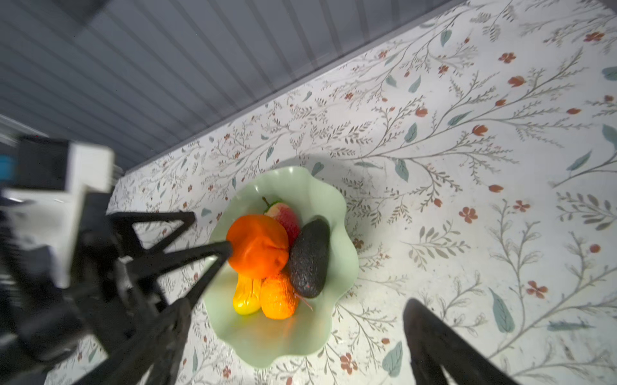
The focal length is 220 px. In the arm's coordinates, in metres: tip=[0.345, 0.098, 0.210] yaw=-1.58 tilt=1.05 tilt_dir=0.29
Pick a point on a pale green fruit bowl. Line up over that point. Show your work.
Pale green fruit bowl: at (262, 338)
Going straight down, the gripper lands at: (375, 313)
Error right in the image ≈ -0.125 m
Error up in the image ≈ -0.023 m
Image right, in the arm's axes = (cos(yaw), sin(yaw)) = (cos(-1.58), sin(-1.58)) = (-0.009, -1.000)
Image up, in the arm's axes = (-sin(yaw), cos(yaw)) = (1.000, -0.009)
Move = error right · image right + error up · image up = -0.125 · (-0.009, -1.000) + (-0.023) · (1.000, -0.009) = (-0.022, 0.125) m
New position = tip + move = (0.345, 0.098) + (-0.022, 0.125) = (0.323, 0.223) m
Length of the move = √((-0.022)² + 0.125²) = 0.127 m
Lined up before the move (within 0.02 m)? 0.127 ≥ 0.02, so no
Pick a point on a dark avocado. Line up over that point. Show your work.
Dark avocado: at (309, 254)
Going straight down, the gripper lands at: (375, 313)
Error right in the image ≈ -0.060 m
Error up in the image ≈ 0.060 m
Image right, in the arm's axes = (cos(yaw), sin(yaw)) = (cos(-1.58), sin(-1.58)) = (-0.009, -1.000)
Image up, in the arm's axes = (-sin(yaw), cos(yaw)) = (1.000, -0.009)
Move = error right · image right + error up · image up = -0.060 · (-0.009, -1.000) + 0.060 · (1.000, -0.009) = (0.061, 0.059) m
New position = tip + move = (0.345, 0.098) + (0.061, 0.059) = (0.406, 0.157) m
Length of the move = √(0.061² + 0.059²) = 0.085 m
Lined up before the move (within 0.02 m)? 0.085 ≥ 0.02, so no
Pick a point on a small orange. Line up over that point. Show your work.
Small orange: at (279, 298)
Going straight down, the gripper lands at: (375, 313)
Error right in the image ≈ -0.102 m
Error up in the image ≈ 0.016 m
Image right, in the arm's axes = (cos(yaw), sin(yaw)) = (cos(-1.58), sin(-1.58)) = (-0.009, -1.000)
Image up, in the arm's axes = (-sin(yaw), cos(yaw)) = (1.000, -0.009)
Move = error right · image right + error up · image up = -0.102 · (-0.009, -1.000) + 0.016 · (1.000, -0.009) = (0.017, 0.102) m
New position = tip + move = (0.345, 0.098) + (0.017, 0.102) = (0.362, 0.200) m
Length of the move = √(0.017² + 0.102²) = 0.103 m
Lined up before the move (within 0.02 m)? 0.103 ≥ 0.02, so no
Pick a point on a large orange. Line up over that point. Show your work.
Large orange: at (255, 234)
Going straight down, the gripper lands at: (375, 313)
Error right in the image ≈ -0.098 m
Error up in the image ≈ 0.073 m
Image right, in the arm's axes = (cos(yaw), sin(yaw)) = (cos(-1.58), sin(-1.58)) = (-0.009, -1.000)
Image up, in the arm's axes = (-sin(yaw), cos(yaw)) = (1.000, -0.009)
Move = error right · image right + error up · image up = -0.098 · (-0.009, -1.000) + 0.073 · (1.000, -0.009) = (0.074, 0.097) m
New position = tip + move = (0.345, 0.098) + (0.074, 0.097) = (0.419, 0.195) m
Length of the move = √(0.074² + 0.097²) = 0.122 m
Lined up before the move (within 0.02 m)? 0.122 ≥ 0.02, so no
